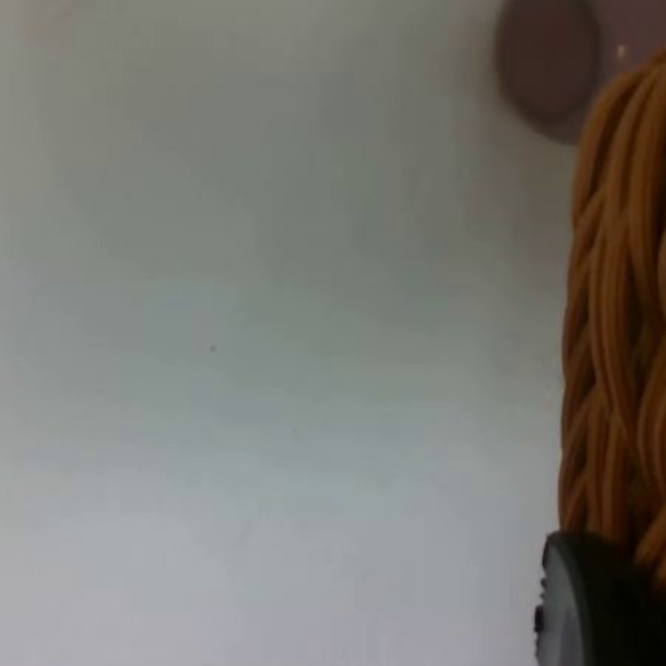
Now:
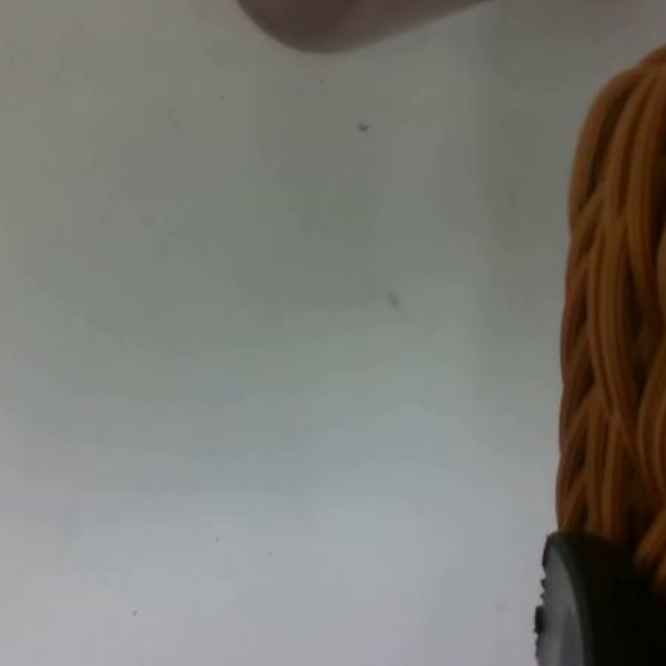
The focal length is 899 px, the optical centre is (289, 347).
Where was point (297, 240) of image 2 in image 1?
[493, 313]
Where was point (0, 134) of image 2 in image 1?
[270, 172]
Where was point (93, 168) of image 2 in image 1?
[338, 216]
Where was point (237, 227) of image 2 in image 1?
[445, 292]
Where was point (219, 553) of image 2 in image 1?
[366, 593]
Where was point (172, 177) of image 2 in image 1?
[402, 236]
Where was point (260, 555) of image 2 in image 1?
[401, 601]
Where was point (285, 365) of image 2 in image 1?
[459, 427]
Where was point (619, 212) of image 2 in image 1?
on the gripper
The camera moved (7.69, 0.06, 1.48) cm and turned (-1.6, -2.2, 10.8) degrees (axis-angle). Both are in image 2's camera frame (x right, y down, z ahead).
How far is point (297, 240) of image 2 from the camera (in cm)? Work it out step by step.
In image 1: (493, 313)
Lens distortion: small
Without the rotation = (493, 313) rotated by (1.6, 2.2, -10.8) degrees = (517, 246)
Disparity in x = 517 − 297 = 220 px
Pixels from centre = 517 − 289 = 228 px
Depth = (focal length × move right − pixels from centre × move ahead) / disparity = (899 × 7.69 − 228 × 1.48) / 220 = (6913.31 − 337.44) / 220 = 6575.87 / 220 = 29.9 cm
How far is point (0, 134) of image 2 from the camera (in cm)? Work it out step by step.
In image 1: (270, 172)
Lens distortion: small
Without the rotation = (270, 172) rotated by (1.6, 2.2, -10.8) degrees = (269, 150)
Disparity in x = 269 − 0 = 269 px
Pixels from centre = 269 − 289 = -20 px
Depth = (focal length × move right − pixels from centre × move ahead) / disparity = (899 × 7.69 − (-20) × 1.48) / 269 = (6913.31 − (-29.6)) / 269 = 6942.91 / 269 = 25.8 cm
